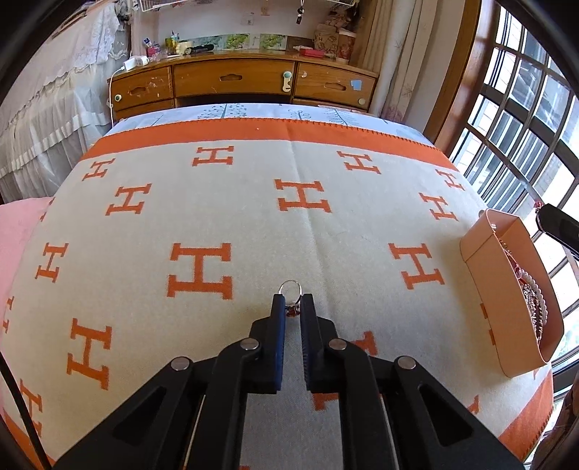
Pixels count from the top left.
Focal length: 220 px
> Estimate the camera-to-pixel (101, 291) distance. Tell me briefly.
Around 12.0 centimeters.
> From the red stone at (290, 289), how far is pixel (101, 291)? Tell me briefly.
14.3 centimeters
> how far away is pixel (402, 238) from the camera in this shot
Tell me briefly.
That's 18.4 centimeters.
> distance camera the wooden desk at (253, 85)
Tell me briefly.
The depth is 70.7 centimeters.
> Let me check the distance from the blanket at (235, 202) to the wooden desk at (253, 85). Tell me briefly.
Around 79.8 centimeters, point to point.
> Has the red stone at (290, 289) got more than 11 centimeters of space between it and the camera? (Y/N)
Y.
